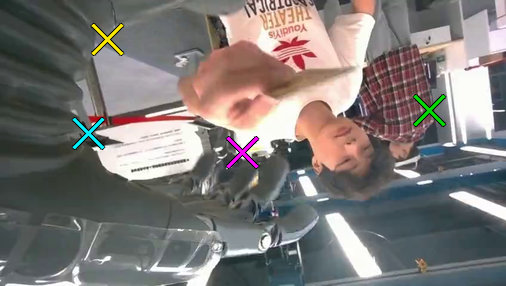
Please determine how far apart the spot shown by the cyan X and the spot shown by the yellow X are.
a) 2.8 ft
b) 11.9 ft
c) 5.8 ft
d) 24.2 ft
c

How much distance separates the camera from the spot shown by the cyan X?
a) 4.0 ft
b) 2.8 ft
a

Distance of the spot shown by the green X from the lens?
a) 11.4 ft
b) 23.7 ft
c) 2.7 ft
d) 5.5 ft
d

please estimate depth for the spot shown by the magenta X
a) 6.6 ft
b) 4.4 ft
a

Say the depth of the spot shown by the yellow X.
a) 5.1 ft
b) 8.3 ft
b

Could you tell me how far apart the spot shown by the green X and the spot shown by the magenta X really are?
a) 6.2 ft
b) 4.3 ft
b

